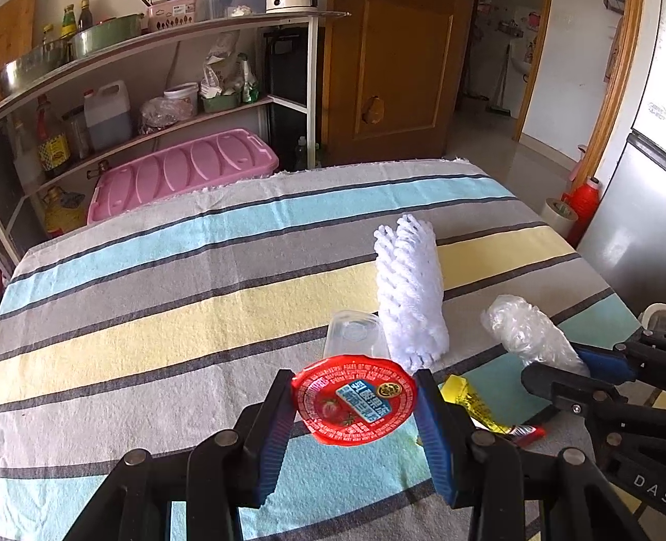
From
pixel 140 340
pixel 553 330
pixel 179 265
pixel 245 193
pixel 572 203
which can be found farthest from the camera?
pixel 572 203

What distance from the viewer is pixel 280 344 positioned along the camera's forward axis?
17.6 cm

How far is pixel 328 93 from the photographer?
1.01 meters

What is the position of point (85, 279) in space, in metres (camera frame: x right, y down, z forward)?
(-0.212, 0.002, 0.210)

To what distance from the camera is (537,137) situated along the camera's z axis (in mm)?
1980

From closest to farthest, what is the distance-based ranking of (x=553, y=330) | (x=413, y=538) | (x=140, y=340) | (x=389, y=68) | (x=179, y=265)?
(x=413, y=538) < (x=553, y=330) < (x=140, y=340) < (x=179, y=265) < (x=389, y=68)

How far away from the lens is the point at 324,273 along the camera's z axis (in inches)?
8.58

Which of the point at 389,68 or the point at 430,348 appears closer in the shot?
the point at 430,348

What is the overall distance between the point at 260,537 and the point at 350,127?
4.143 ft

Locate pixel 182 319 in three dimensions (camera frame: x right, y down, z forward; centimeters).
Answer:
(-9.7, 3.0, 18.5)

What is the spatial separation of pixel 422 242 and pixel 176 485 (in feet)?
0.61

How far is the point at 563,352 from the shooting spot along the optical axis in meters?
0.13

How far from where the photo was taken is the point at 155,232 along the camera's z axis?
251mm

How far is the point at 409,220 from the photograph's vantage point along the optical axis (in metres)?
0.22

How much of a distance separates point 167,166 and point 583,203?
4.574 feet

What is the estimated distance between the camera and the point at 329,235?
0.819 ft

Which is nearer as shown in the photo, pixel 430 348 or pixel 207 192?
pixel 430 348

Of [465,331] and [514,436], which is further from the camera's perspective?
[465,331]

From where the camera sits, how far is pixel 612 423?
7.8 centimetres

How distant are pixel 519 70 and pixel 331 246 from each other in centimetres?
375.7

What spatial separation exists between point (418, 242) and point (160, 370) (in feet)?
0.58

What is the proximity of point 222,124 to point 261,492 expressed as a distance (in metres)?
1.21

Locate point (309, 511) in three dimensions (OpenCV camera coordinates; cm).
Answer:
(-1.2, 10.5, 11.0)
